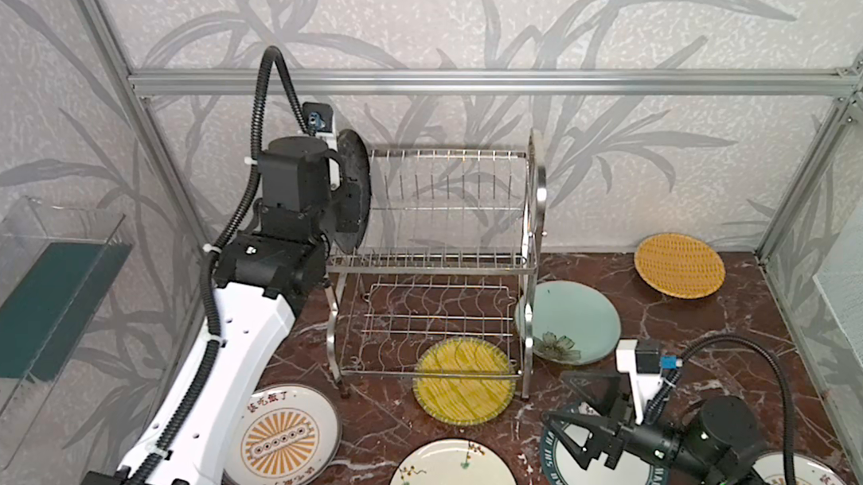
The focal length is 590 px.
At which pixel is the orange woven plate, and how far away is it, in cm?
(681, 268), 121.3 cm
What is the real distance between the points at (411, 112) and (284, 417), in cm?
57.5
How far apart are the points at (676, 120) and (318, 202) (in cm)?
75.3
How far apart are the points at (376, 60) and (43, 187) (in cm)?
52.1
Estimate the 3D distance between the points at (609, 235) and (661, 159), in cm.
20.8
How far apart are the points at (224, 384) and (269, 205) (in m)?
0.181
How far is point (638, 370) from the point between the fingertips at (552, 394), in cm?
11.8
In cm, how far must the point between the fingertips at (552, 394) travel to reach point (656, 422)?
12.7
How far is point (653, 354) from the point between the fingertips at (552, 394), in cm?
14.2
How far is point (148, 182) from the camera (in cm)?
107.3
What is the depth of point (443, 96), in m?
1.019
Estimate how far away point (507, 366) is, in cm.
104.1
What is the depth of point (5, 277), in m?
0.744
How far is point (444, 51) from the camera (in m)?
0.957
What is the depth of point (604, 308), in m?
1.137
